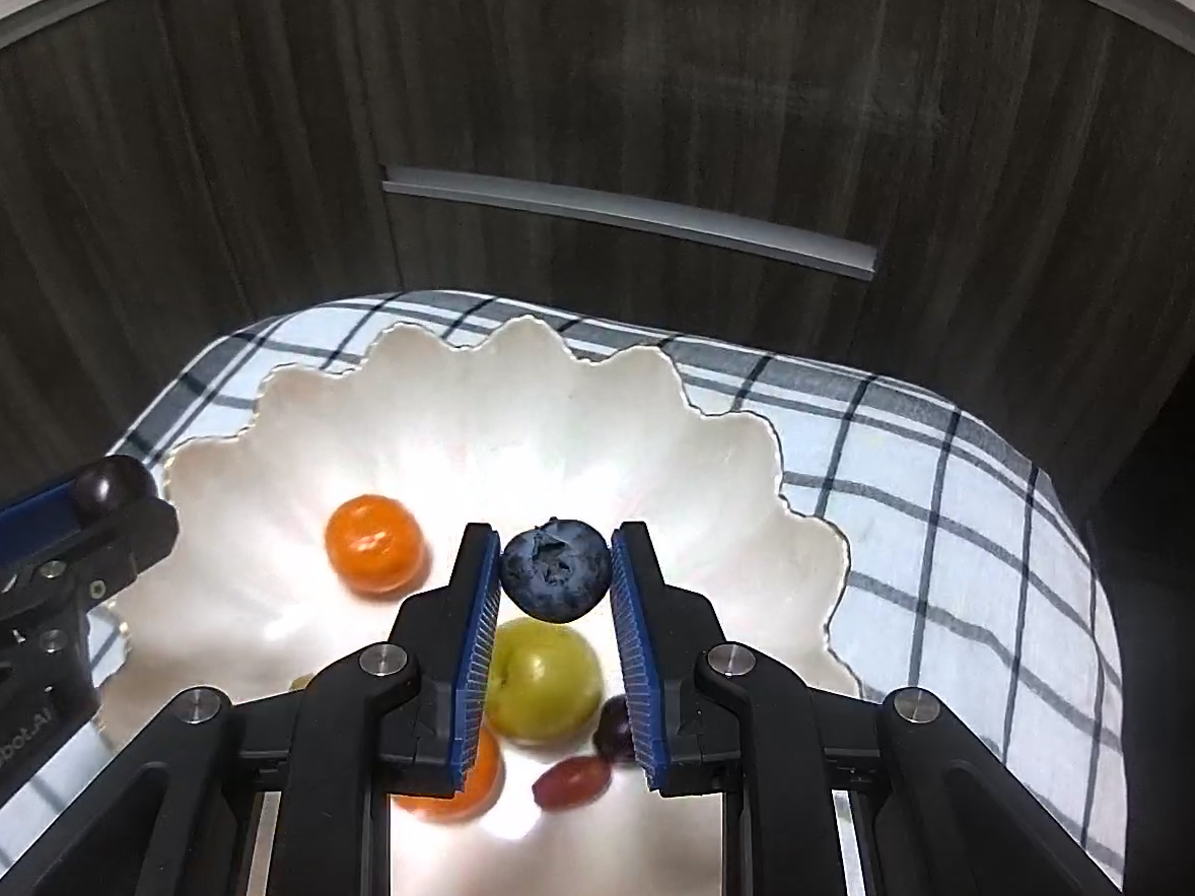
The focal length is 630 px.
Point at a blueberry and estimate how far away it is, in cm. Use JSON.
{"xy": [554, 572], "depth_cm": 11.2}
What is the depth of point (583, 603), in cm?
11.2
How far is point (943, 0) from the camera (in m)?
0.379
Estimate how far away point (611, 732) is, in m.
0.198
